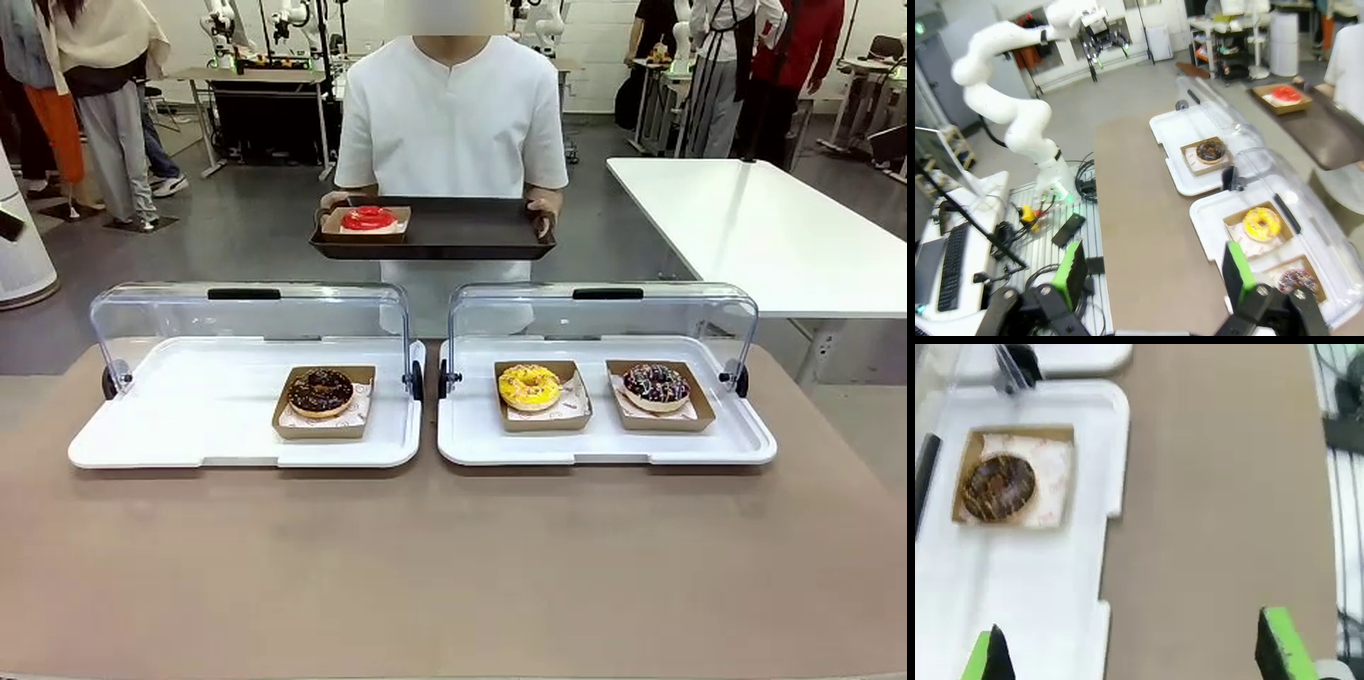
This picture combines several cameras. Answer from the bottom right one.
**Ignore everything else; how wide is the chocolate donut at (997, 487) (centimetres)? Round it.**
9 cm

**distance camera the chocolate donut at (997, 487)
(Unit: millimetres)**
539 mm

